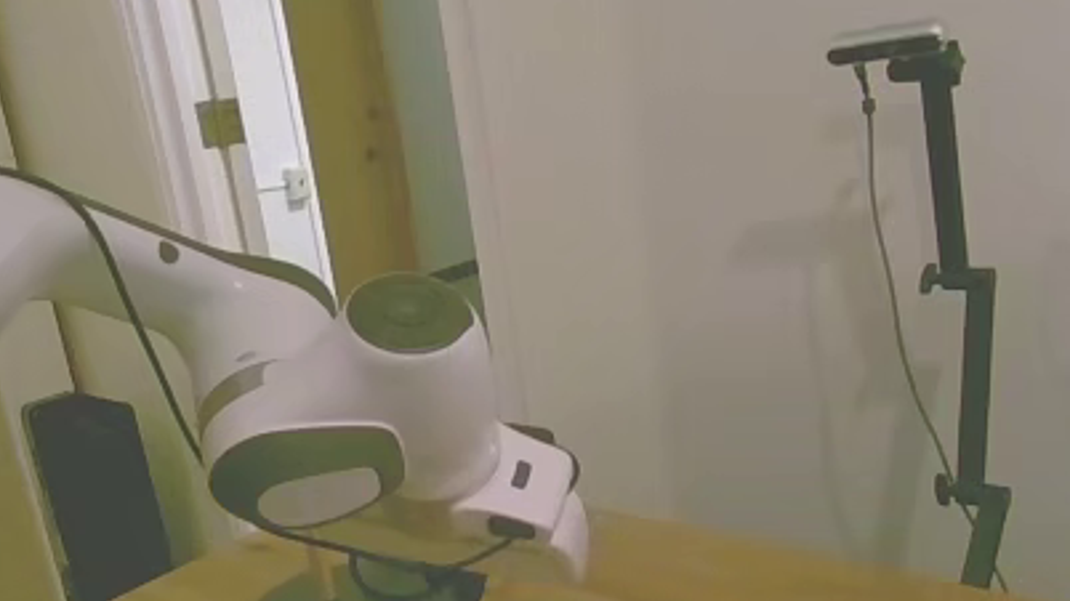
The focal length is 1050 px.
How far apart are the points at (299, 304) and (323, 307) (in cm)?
2.2
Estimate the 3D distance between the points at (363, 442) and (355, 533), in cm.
18.8
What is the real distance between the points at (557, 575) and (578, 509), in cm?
5.4
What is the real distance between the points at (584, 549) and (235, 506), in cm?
24.6
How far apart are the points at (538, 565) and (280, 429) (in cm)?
23.4
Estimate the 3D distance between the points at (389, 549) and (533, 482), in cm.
14.0
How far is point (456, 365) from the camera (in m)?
0.584
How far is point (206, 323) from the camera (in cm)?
64.1
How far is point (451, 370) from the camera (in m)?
0.583
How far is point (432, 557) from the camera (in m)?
0.754
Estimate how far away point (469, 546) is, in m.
0.733
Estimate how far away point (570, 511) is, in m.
0.710
